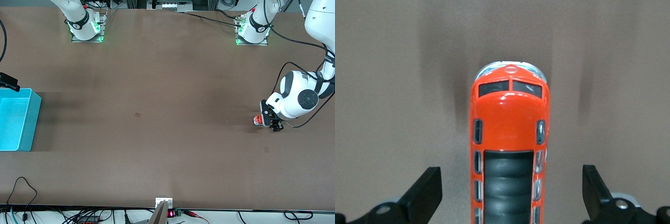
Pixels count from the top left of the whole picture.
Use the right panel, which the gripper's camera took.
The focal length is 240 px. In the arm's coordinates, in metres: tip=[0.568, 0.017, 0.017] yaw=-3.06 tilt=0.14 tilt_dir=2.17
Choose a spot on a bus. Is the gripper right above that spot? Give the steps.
Bus: at (509, 146)
Spot straight below the gripper: (513, 170)
Gap right in the image ≈ -0.002 m
Gap up in the image ≈ 0.033 m
Image right, in the arm's axes = (cos(yaw), sin(yaw)) = (cos(-3.06), sin(-3.06)) = (-0.997, -0.082)
Image up, in the arm's axes = (-sin(yaw), cos(yaw)) = (0.082, -0.997)
Move = gap right × image right + gap up × image up = -0.002 × (-0.997, -0.082) + 0.033 × (0.082, -0.997) = (0.005, -0.033) m
Goal = tip + move = (0.568, 0.017) + (0.005, -0.033) = (0.573, -0.016) m
Length of the move = √(0.005² + (-0.033)²) = 0.033 m
Lined up (within 0.02 m)? 0.033 ≥ 0.02, so no
